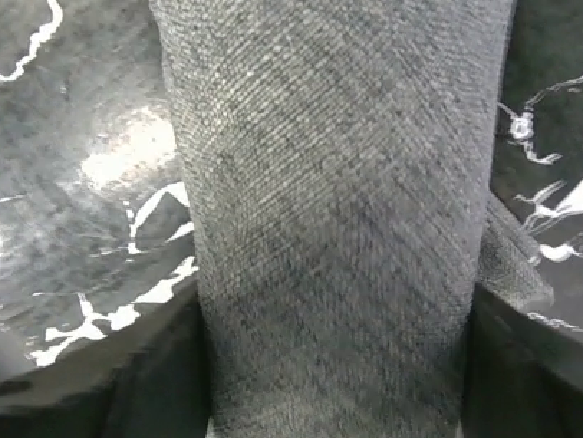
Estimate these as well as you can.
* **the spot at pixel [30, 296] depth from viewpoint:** 0.16 m
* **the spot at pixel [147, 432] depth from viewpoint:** 0.09 m
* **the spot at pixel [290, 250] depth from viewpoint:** 0.11 m
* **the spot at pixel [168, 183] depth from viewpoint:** 0.14 m
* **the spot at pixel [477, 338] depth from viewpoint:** 0.11 m
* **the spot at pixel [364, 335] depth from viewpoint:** 0.11 m
